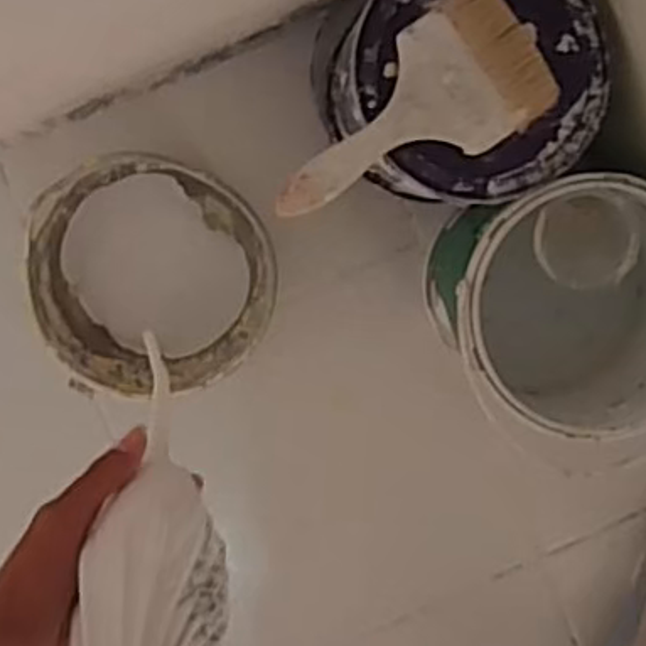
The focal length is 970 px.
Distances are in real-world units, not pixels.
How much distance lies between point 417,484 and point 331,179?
360 mm

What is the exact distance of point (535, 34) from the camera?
2.035ft

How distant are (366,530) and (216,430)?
0.163 metres

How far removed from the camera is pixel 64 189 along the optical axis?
0.748 meters

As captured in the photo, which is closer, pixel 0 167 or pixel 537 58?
pixel 537 58

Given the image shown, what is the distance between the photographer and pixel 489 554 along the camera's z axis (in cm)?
88.5

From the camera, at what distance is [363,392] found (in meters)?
0.864

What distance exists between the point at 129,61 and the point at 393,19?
0.806 feet

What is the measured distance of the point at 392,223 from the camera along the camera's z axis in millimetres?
821

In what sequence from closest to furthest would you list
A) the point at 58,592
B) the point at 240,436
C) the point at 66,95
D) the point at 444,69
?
the point at 58,592 < the point at 444,69 < the point at 66,95 < the point at 240,436

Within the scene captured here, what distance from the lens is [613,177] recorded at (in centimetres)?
65.1

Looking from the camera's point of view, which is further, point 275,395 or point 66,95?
point 275,395

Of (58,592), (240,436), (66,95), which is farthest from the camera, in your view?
(240,436)

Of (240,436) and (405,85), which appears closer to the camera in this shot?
(405,85)

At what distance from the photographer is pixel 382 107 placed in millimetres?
625

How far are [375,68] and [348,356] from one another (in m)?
0.304

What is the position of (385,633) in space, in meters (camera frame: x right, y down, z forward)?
(0.056, 0.272, 0.888)

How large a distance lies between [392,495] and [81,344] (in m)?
0.301

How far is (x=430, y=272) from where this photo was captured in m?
0.831

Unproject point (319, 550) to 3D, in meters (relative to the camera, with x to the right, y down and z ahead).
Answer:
(-0.002, 0.198, 0.878)

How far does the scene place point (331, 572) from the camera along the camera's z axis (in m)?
0.880

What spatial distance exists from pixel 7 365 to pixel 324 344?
0.269 meters

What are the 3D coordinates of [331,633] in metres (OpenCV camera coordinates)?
(0.008, 0.269, 0.882)
